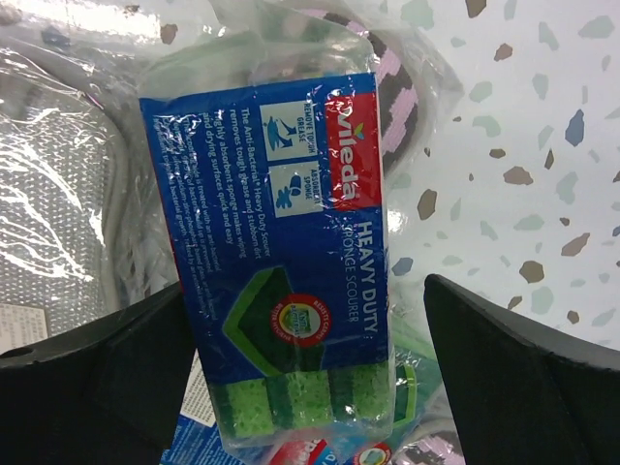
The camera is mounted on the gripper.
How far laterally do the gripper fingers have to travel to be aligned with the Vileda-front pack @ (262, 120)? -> 1.2 centimetres left
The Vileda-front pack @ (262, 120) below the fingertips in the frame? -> no
